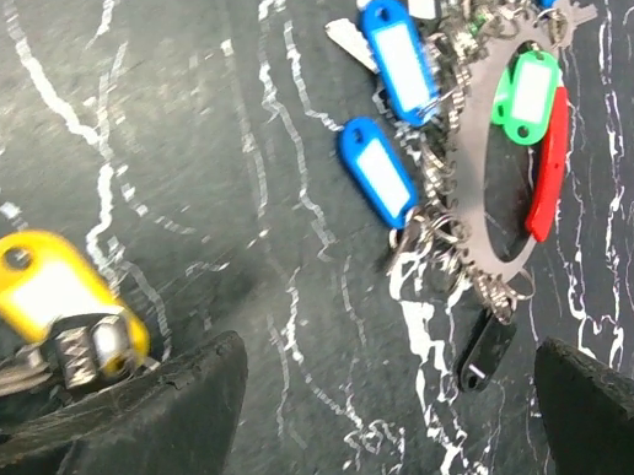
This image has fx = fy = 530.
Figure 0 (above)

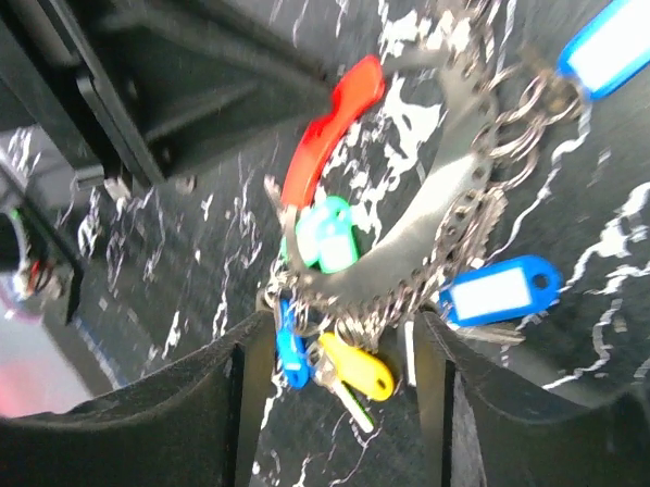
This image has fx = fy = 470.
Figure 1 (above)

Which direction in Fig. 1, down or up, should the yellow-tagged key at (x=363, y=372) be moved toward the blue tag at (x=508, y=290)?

Up

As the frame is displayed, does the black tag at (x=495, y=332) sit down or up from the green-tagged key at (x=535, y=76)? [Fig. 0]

Down

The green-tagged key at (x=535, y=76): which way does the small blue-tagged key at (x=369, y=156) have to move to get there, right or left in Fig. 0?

Right

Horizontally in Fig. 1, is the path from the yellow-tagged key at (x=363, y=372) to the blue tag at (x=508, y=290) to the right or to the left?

Right

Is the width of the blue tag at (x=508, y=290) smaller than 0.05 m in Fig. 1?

Yep

